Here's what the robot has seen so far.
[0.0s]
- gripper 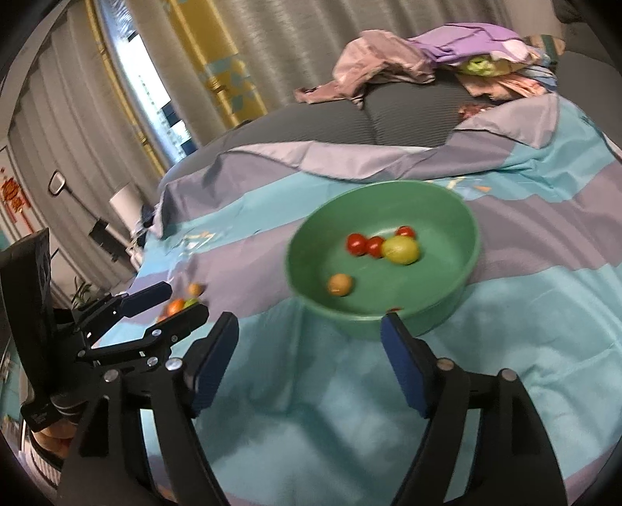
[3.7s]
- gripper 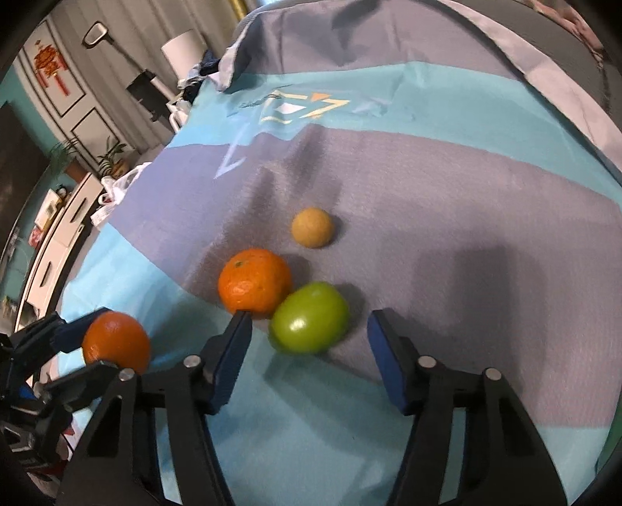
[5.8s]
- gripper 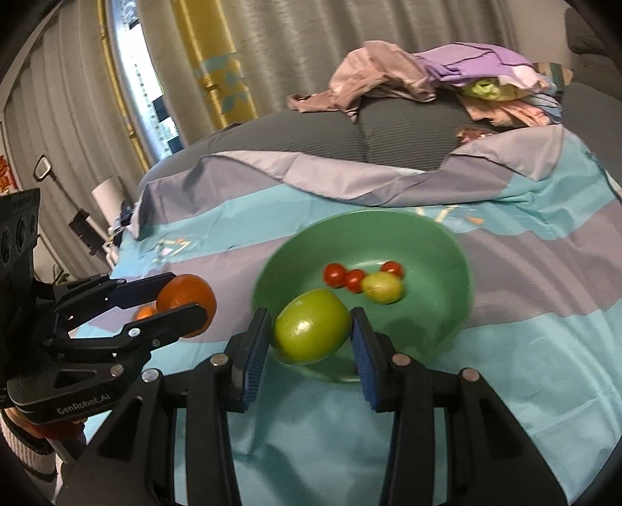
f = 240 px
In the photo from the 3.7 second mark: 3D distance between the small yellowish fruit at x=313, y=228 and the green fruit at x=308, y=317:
58 millimetres
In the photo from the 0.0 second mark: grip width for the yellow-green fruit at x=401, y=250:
34 millimetres
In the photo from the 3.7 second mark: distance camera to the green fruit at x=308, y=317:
106 millimetres
